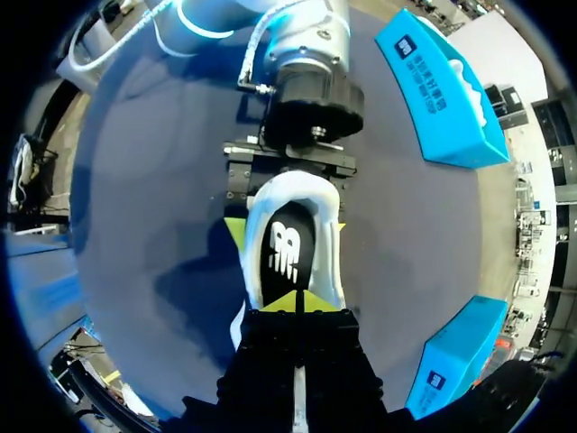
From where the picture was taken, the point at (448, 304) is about 332 mm away.
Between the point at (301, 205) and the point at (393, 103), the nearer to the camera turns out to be the point at (301, 205).
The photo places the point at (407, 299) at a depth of 282 mm.
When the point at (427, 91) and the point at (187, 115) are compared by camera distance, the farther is the point at (427, 91).
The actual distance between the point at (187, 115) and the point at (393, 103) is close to 355 mm.
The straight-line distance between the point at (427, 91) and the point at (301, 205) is 338 mm.
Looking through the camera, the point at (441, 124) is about 237 mm away.
